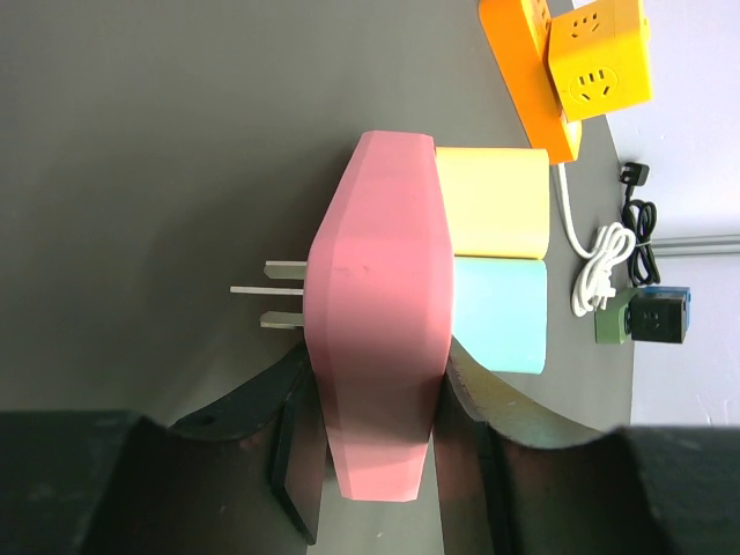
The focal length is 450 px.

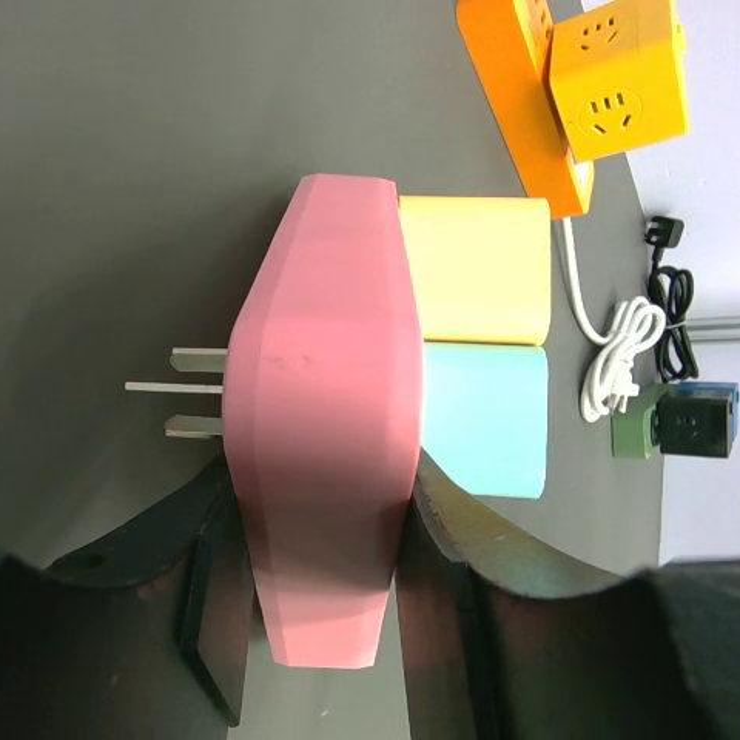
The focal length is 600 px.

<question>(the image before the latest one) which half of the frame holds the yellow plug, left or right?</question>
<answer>Right.</answer>
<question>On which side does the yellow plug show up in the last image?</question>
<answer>Right.</answer>
